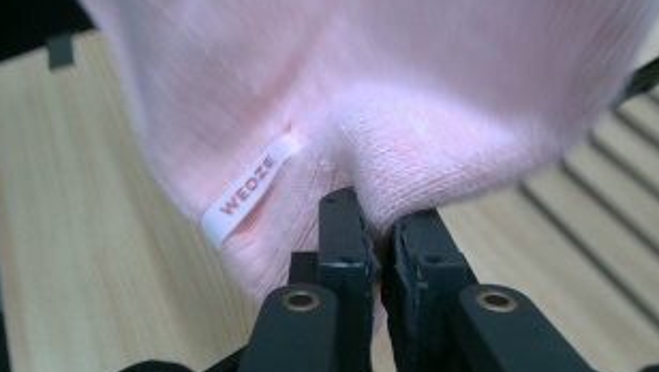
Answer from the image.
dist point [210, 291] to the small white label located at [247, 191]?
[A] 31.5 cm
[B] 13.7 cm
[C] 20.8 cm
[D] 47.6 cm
[B]
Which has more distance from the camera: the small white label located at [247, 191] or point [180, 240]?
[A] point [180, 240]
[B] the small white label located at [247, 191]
[A]
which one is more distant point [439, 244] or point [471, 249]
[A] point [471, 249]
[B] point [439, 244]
[A]
